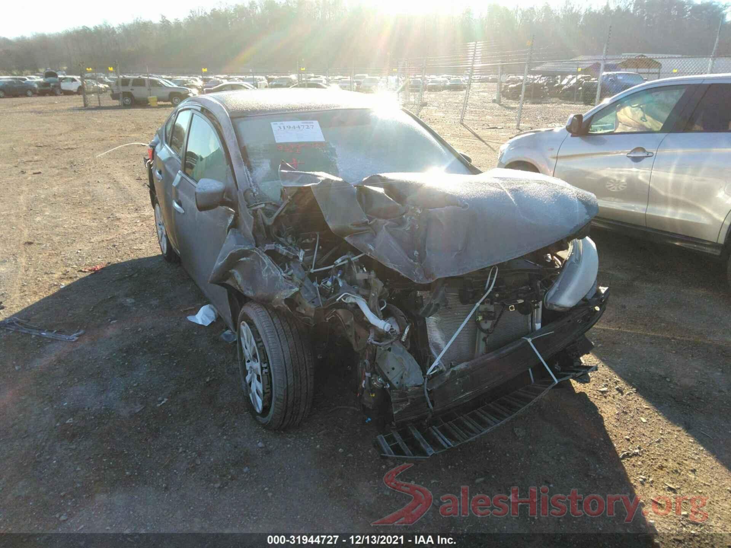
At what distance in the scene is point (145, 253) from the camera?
5.75m

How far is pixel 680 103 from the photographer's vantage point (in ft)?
14.7

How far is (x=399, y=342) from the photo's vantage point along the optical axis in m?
2.29

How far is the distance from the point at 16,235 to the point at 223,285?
4.91 metres

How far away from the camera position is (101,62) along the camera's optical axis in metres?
77.8

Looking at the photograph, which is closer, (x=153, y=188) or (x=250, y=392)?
(x=250, y=392)

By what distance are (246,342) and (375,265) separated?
3.16ft

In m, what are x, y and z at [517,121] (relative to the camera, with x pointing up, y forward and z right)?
(4.87, 15.64, 4.86)

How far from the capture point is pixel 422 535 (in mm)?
2244

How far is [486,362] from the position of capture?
2379mm

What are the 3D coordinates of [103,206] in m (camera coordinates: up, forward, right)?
(1.06, 7.64, -4.10)

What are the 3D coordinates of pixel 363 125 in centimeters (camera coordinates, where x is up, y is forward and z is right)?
(113, 373, -1)

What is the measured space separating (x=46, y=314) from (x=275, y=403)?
9.59ft

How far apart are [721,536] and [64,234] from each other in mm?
7114

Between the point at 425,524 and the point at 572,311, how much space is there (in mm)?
1358

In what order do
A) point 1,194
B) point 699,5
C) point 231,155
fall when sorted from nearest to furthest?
point 231,155, point 1,194, point 699,5

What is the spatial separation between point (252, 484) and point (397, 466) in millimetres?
770

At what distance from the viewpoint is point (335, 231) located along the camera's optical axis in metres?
2.45

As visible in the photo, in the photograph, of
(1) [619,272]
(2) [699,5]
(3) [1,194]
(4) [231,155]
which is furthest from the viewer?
(2) [699,5]

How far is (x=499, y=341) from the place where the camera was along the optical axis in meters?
2.62

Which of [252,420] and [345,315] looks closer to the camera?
[345,315]

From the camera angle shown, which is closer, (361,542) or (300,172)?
(361,542)

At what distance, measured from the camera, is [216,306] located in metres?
3.62
